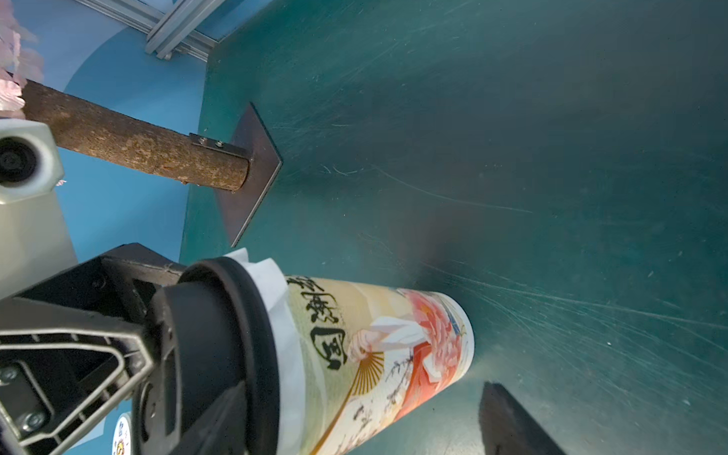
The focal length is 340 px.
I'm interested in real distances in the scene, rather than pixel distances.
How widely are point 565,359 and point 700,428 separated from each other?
0.056 m

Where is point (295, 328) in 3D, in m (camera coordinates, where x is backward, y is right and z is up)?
(-0.118, -0.024, -0.033)

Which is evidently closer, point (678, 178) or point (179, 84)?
point (678, 178)

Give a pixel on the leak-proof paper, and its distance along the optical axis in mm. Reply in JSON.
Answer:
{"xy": [288, 353], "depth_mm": 111}

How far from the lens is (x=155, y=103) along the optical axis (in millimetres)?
630

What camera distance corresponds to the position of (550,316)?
20.3cm

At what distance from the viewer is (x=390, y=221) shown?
0.954 feet

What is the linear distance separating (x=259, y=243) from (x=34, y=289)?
10.59 inches

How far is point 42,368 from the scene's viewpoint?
5.55 inches

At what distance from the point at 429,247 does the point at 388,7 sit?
226 millimetres

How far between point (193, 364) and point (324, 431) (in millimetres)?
52

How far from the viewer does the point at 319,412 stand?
4.65 inches

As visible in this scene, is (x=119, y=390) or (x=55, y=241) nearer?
(x=119, y=390)

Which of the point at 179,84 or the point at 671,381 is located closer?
the point at 671,381

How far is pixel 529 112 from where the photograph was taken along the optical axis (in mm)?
227

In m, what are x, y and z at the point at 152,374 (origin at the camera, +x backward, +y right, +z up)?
(-0.131, -0.084, -0.054)

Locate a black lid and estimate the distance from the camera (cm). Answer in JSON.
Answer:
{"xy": [208, 353], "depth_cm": 10.1}

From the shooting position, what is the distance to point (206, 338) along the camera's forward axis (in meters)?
0.102

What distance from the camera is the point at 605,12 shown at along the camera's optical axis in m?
0.207
